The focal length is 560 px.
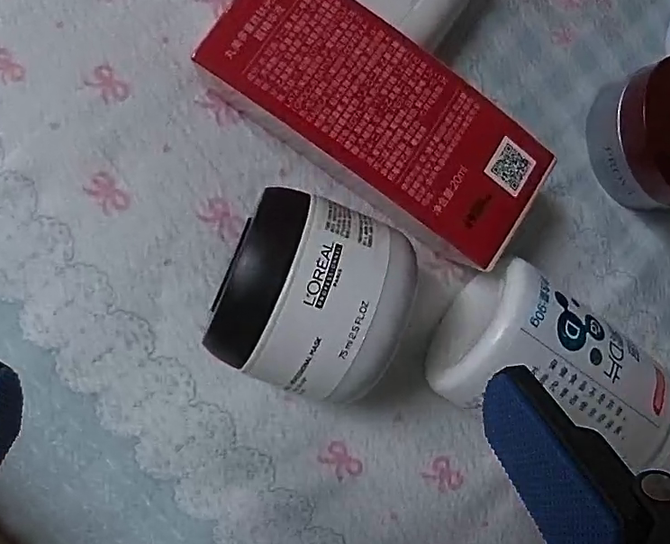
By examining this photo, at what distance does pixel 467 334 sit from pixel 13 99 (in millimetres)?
170

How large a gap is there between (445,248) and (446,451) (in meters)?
0.08

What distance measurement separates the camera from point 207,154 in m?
0.18

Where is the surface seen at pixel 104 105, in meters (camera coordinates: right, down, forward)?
(-0.076, -0.055, 0.169)

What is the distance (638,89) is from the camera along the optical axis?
16.3 cm

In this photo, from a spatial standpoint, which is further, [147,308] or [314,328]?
[147,308]

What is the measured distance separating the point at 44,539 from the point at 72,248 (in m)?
0.12

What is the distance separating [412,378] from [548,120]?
10.6 centimetres

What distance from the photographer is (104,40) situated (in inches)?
6.54

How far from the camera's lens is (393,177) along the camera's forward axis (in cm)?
14.8

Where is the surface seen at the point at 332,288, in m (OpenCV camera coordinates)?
(0.000, 0.004, 0.136)

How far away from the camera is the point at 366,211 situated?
187mm

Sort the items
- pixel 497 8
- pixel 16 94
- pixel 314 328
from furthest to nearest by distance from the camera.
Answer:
1. pixel 497 8
2. pixel 16 94
3. pixel 314 328

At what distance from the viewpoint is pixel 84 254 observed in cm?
17.2

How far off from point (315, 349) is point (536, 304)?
6.5 centimetres

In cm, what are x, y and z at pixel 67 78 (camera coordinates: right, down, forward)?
(-9.0, -6.5, 16.5)

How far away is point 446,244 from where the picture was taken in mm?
160

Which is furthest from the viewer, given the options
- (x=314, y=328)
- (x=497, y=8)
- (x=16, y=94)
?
(x=497, y=8)

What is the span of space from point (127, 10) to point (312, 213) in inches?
4.00

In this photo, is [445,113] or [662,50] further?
[662,50]

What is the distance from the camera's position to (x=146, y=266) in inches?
6.92

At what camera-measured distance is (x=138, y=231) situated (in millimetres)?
174

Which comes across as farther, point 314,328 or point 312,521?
point 312,521
